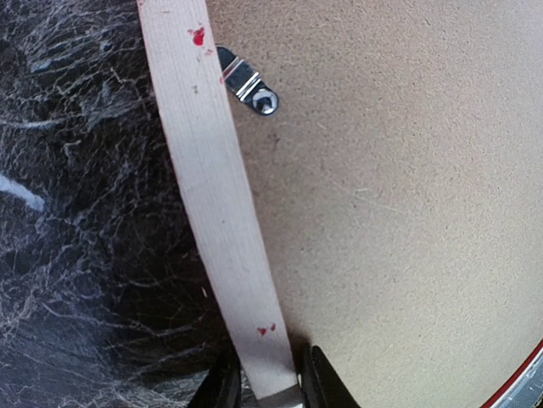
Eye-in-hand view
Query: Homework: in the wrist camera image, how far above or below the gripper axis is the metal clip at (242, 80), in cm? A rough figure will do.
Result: up: 9 centimetres
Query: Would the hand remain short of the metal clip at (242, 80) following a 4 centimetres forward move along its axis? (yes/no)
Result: no
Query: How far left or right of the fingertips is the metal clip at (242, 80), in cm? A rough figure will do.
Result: left: 1 centimetre
